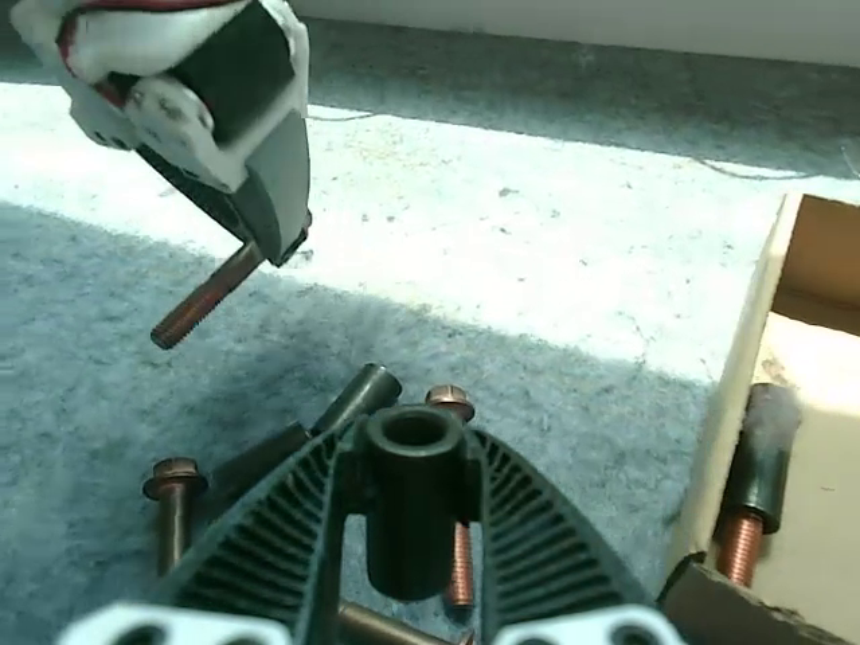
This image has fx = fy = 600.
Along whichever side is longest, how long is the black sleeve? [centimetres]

4.0cm or so.

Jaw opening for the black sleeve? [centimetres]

Approximately 2.0cm.

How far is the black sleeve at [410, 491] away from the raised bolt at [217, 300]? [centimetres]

About 12.8cm.

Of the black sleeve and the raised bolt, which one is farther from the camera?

I'd go with the raised bolt.

